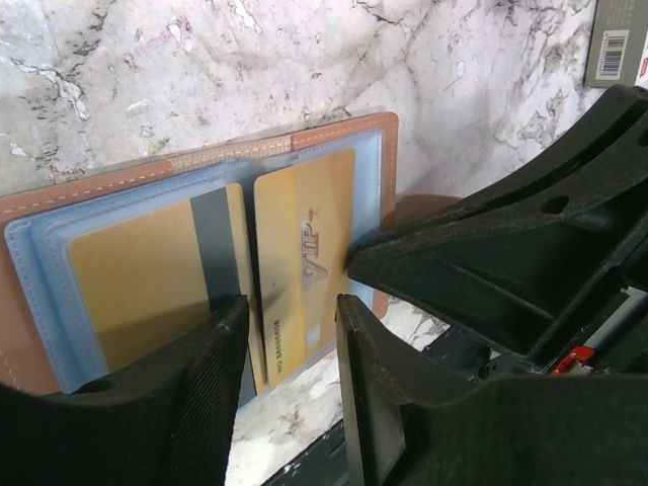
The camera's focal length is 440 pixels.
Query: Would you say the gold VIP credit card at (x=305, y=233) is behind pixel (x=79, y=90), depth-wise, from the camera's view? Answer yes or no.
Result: Yes.
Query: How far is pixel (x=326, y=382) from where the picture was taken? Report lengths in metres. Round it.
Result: 0.22
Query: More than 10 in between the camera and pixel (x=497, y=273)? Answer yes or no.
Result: No.
